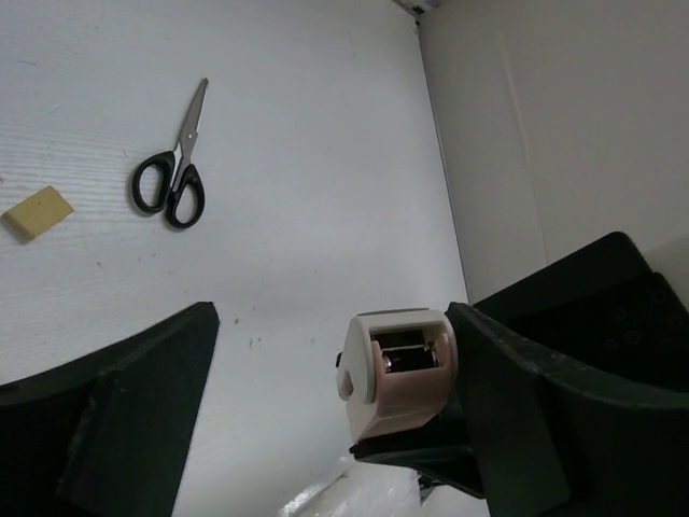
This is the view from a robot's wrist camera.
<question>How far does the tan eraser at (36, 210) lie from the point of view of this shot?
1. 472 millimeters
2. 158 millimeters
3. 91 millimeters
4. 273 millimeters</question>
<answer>4</answer>
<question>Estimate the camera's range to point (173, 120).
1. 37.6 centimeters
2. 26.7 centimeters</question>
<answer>1</answer>
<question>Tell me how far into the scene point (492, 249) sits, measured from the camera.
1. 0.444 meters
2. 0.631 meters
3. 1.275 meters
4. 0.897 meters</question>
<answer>4</answer>
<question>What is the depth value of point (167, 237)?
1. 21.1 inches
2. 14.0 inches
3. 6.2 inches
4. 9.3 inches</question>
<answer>2</answer>
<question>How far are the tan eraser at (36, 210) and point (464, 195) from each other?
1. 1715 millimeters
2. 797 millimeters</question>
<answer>2</answer>
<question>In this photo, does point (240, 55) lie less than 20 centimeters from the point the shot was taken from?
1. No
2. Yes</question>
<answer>1</answer>
